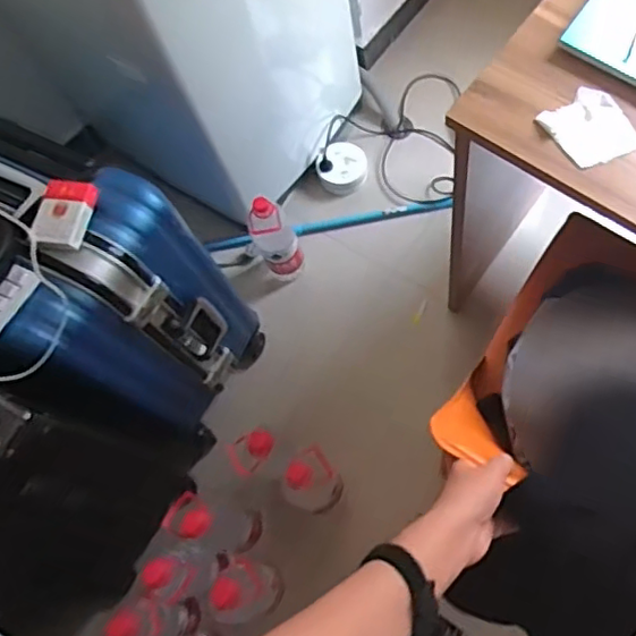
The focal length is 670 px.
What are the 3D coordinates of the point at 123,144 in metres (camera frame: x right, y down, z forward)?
(-0.464, -0.445, 1.765)

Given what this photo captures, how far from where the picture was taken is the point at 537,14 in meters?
0.904

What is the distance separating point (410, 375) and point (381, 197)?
466mm

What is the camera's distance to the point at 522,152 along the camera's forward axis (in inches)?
33.16

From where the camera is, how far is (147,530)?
1533 millimetres

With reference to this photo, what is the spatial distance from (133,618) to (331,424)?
56.0 centimetres

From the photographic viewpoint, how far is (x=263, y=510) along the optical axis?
1429mm

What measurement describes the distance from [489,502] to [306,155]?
1256 mm

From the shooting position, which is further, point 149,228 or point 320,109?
point 320,109

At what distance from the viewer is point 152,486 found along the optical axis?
152.9cm

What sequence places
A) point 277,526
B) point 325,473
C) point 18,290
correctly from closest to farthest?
point 18,290 < point 325,473 < point 277,526

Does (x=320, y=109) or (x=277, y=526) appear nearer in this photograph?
(x=277, y=526)

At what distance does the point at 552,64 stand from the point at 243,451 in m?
0.826

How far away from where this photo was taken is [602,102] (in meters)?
0.841

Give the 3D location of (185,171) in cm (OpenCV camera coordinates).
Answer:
(-28.3, -34.1, 158.1)

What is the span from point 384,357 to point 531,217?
0.514 m

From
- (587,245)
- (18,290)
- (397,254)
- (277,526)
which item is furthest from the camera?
(397,254)

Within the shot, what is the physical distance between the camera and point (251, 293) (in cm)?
170.6

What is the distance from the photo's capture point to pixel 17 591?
119.0 centimetres

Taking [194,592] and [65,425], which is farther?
[194,592]

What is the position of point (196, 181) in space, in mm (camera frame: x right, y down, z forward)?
(-262, -324, 1607)

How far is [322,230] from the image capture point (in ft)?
5.595

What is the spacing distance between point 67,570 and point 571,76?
1.127 meters
